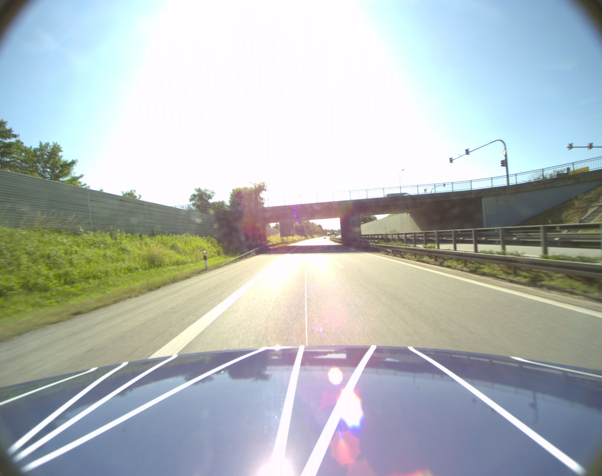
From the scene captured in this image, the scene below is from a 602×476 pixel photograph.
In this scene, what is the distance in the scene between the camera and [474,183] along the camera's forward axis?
2613 cm

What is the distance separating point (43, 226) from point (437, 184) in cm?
3391

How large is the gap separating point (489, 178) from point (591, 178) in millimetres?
7635

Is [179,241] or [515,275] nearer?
[515,275]

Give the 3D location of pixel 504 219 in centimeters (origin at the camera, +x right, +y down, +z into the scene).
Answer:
(2439, -251, 2553)

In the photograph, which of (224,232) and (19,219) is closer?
(19,219)

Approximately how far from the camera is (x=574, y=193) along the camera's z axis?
21906 millimetres

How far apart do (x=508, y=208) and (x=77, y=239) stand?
3874 centimetres

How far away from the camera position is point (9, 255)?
7.21 m

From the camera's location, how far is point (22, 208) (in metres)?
9.13

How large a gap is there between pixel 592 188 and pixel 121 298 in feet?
124

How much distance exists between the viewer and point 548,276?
5.28 m

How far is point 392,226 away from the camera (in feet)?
195

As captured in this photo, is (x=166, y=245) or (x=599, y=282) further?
(x=166, y=245)

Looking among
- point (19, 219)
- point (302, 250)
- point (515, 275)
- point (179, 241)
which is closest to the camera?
point (515, 275)

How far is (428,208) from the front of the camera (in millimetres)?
38685

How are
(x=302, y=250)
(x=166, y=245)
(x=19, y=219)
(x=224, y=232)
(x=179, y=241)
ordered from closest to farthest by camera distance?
(x=19, y=219), (x=166, y=245), (x=179, y=241), (x=302, y=250), (x=224, y=232)

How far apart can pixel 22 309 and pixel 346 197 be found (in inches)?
1031

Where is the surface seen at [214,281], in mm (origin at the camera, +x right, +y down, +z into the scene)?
(-3460, 1630, 8377)

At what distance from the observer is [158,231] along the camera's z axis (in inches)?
664

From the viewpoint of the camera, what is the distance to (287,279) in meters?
8.48

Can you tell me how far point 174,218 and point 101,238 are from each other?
793cm

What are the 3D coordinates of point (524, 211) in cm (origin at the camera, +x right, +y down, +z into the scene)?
(2583, -337, 2459)
